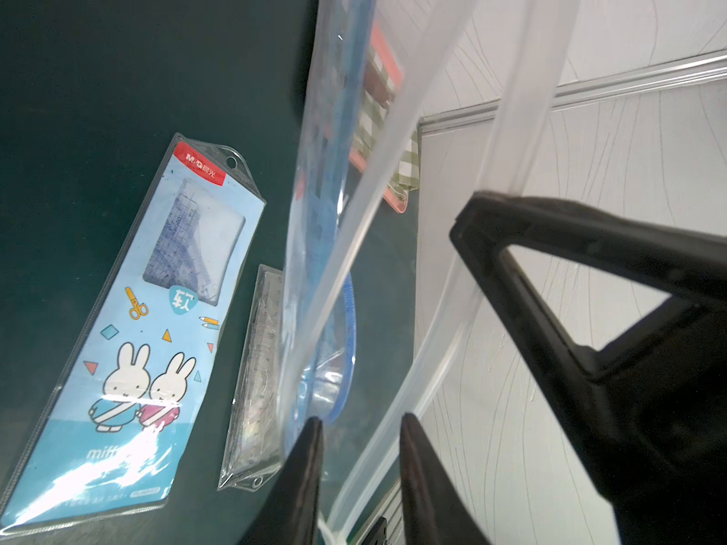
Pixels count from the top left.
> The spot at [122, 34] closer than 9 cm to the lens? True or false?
False.
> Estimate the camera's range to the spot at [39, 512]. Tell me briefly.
The camera is 15.3 cm from the spot at [39, 512].
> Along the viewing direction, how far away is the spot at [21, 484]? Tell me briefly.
It's about 14.8 cm away.
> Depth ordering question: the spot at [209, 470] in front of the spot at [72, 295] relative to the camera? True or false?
False.
